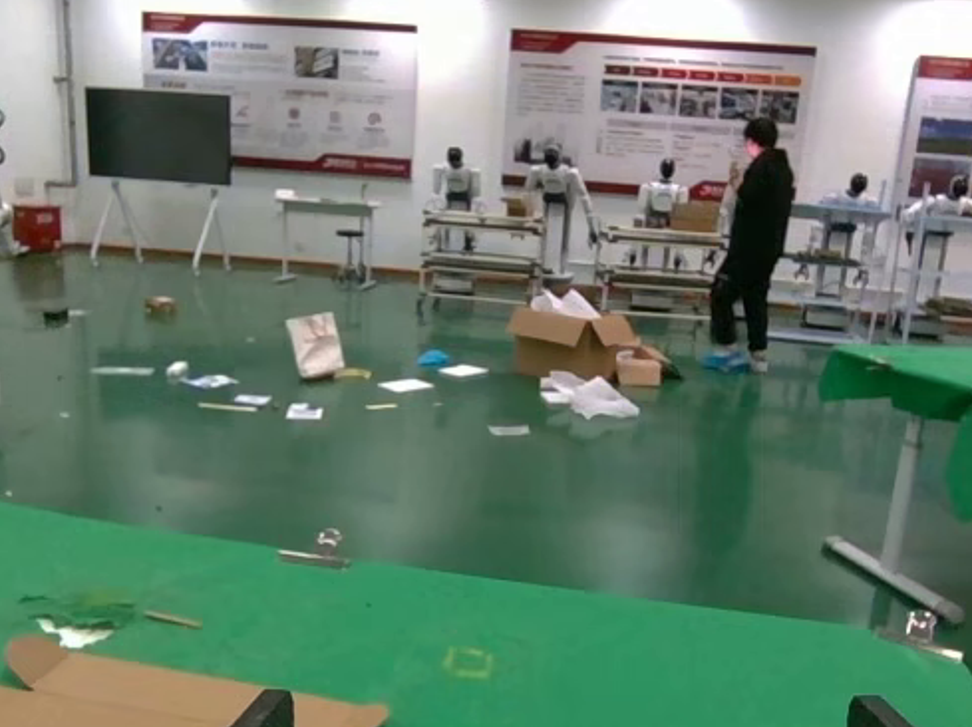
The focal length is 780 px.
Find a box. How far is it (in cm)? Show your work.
Position in the image: (553, 344)
Endpoints: (514, 341), (620, 348)
Apparent size = √((620 − 514)² + (348 − 341)²) = 106 px
Real size ≈ 58.5 cm
Depth = focal length × real size / apparent size = 780 × 58.5 / 106 = 430.5 cm
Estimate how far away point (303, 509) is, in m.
2.64
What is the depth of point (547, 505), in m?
2.83
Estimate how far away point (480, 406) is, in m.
3.82
